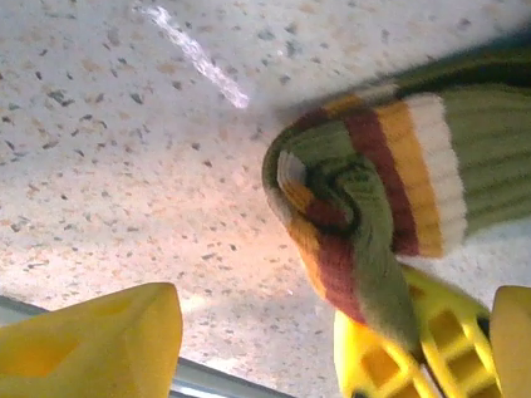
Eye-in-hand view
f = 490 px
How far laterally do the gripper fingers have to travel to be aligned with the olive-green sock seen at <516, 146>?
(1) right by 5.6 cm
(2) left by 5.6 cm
1
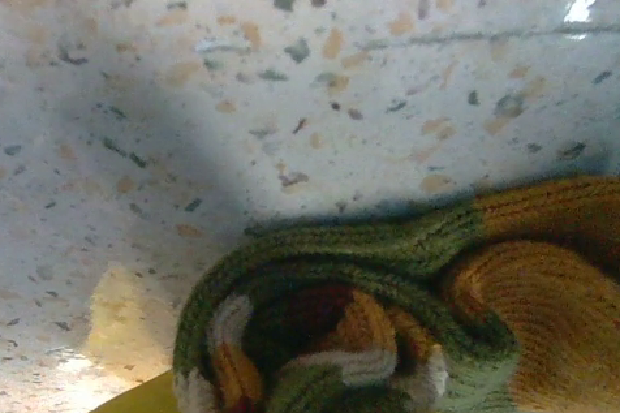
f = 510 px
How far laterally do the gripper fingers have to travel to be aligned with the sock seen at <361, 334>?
Right by 1.4 cm.
